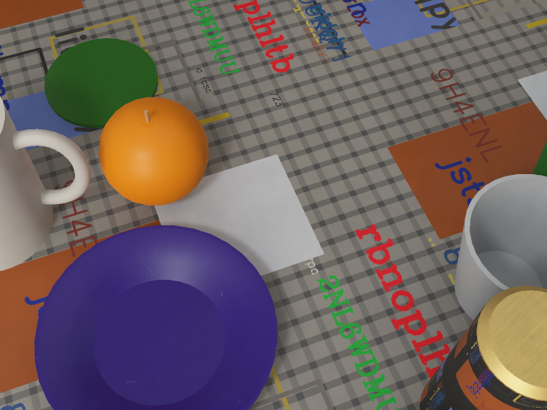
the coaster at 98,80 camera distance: 54.6cm
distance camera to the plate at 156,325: 44.6cm
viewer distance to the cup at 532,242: 46.3cm
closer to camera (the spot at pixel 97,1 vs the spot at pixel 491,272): the spot at pixel 491,272
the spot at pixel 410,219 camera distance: 49.5cm
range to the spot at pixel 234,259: 45.6cm
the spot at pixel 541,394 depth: 30.2cm
